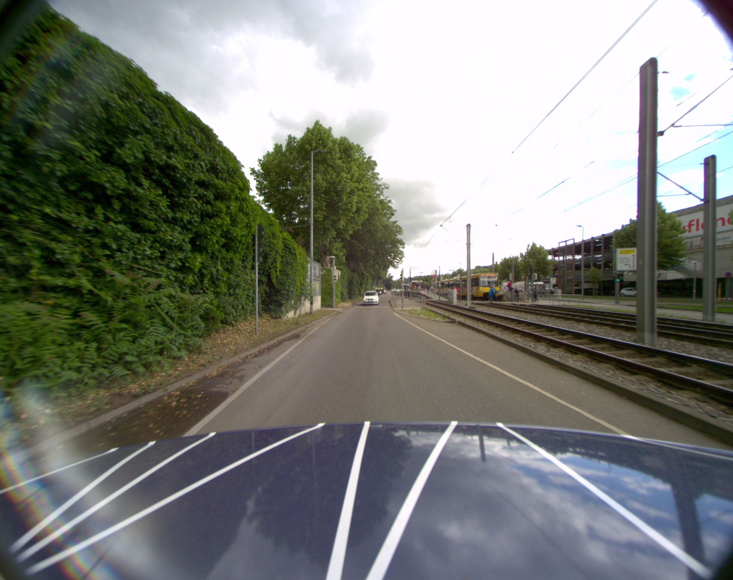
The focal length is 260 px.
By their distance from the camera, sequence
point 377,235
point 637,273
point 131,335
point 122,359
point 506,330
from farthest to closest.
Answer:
point 377,235
point 506,330
point 637,273
point 131,335
point 122,359

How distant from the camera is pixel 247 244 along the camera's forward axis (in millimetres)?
7236

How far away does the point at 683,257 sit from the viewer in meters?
27.9

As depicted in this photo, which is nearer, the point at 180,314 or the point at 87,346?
the point at 87,346

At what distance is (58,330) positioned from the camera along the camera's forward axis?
3333 millimetres

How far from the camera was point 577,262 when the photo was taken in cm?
5349

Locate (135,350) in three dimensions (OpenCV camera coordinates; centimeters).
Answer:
(-363, 90, 403)

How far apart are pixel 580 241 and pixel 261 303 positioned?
63462 mm

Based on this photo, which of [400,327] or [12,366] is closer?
[12,366]

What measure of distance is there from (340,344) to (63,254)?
20.0ft

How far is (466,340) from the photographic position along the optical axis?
310 inches

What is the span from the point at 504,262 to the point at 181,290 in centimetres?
6730

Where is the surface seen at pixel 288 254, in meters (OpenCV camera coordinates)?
(-3.63, -1.75, 11.72)

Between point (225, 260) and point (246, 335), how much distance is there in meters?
2.78

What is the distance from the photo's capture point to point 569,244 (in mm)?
54928

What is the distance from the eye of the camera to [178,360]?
480cm

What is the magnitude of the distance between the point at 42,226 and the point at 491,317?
51.0 feet

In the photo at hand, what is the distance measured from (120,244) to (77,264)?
0.57m

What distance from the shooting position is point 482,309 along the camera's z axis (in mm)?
18725

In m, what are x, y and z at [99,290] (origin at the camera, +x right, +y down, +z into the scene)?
(-3.99, -0.03, 3.83)

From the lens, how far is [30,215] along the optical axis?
299 cm

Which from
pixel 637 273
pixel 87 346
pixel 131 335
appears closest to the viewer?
pixel 87 346

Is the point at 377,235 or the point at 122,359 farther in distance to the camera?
the point at 377,235
